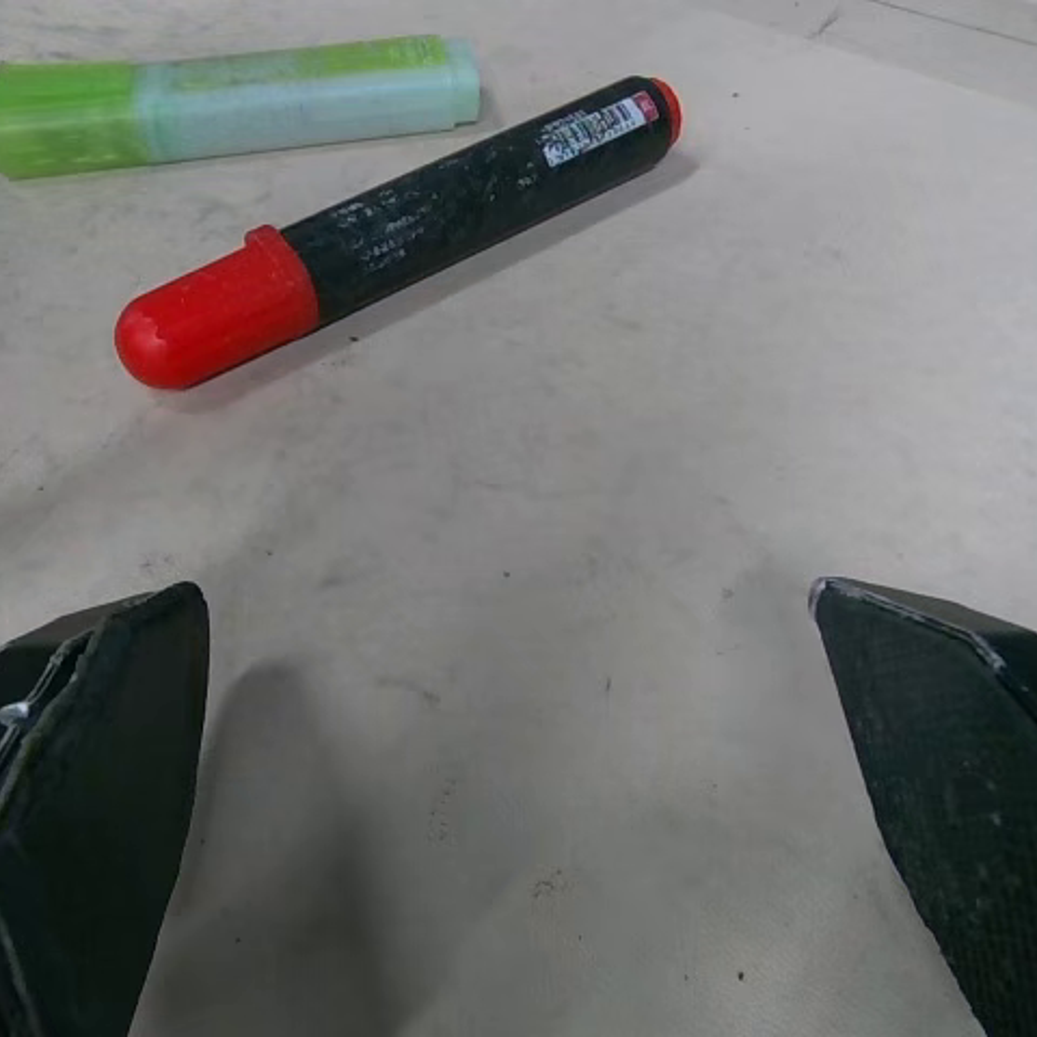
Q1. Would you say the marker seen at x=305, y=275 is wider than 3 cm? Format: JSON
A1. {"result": false}

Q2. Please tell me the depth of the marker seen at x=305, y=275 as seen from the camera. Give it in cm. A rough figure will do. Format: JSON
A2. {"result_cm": 14}

